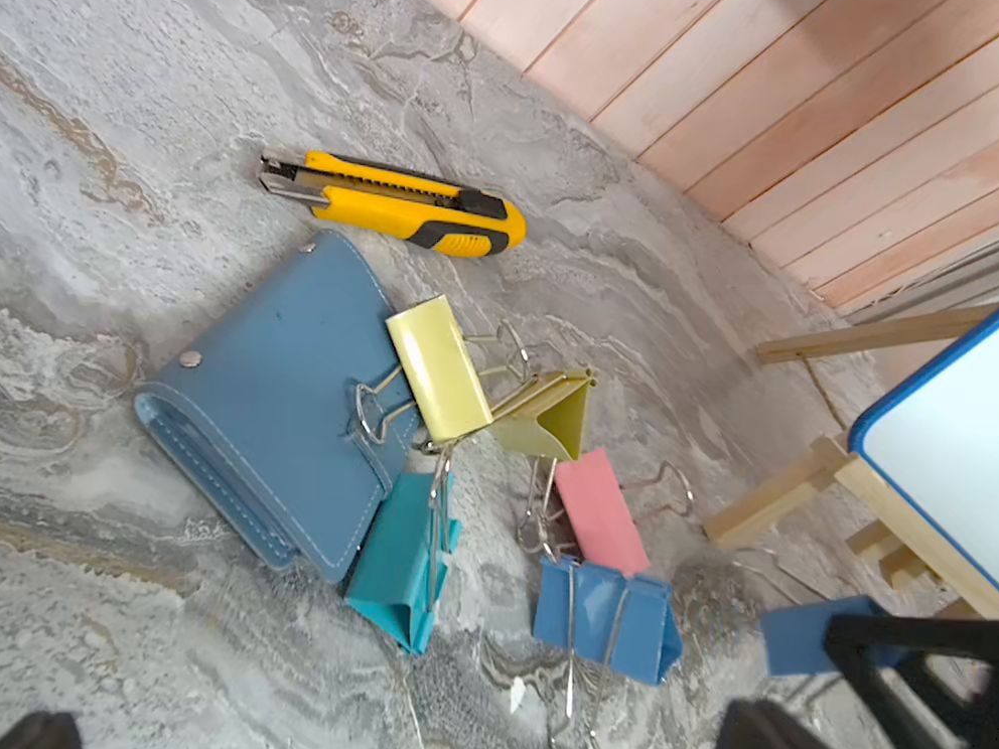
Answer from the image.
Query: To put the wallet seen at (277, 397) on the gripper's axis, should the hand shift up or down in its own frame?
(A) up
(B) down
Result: (B) down
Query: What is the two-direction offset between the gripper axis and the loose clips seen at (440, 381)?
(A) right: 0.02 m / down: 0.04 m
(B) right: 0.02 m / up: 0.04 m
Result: (A) right: 0.02 m / down: 0.04 m
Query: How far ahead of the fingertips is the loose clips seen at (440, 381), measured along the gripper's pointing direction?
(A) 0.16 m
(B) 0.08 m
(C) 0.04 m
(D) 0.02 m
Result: (A) 0.16 m
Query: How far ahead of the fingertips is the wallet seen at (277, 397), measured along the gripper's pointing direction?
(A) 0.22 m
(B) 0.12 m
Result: (B) 0.12 m
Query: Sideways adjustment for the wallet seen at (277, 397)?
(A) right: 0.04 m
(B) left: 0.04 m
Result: (B) left: 0.04 m
